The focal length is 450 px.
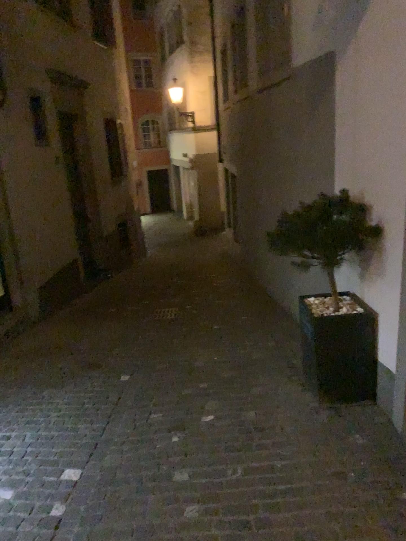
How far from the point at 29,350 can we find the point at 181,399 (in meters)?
2.07

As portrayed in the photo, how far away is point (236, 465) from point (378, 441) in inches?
34.6

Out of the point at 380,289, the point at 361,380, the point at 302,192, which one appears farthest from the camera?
the point at 302,192

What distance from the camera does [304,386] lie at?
3566mm

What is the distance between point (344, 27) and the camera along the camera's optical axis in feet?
10.5

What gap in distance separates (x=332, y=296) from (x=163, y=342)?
2.29m

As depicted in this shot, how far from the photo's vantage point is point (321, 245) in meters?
2.90

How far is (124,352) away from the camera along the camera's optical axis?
15.4ft

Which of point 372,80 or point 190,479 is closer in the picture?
point 190,479

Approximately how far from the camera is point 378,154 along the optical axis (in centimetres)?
282

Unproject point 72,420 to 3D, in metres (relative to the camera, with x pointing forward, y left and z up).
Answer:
(3.32, 0.96, -1.15)

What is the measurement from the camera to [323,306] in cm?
320

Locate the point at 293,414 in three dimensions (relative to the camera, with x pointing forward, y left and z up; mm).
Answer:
(3154, -644, -1050)

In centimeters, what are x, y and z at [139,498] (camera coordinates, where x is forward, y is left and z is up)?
(243, 34, -127)

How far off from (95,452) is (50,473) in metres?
0.30

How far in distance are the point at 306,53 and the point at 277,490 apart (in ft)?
11.7

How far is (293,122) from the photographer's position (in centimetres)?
459

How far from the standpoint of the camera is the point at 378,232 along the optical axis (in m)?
2.96

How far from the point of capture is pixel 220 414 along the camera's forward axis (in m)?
3.26

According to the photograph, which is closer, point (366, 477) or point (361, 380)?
point (366, 477)

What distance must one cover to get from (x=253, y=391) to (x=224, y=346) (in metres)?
1.17

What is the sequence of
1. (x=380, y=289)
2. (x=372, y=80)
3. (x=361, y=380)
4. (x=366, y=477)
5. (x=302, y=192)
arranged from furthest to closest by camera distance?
(x=302, y=192) > (x=361, y=380) > (x=380, y=289) > (x=372, y=80) > (x=366, y=477)
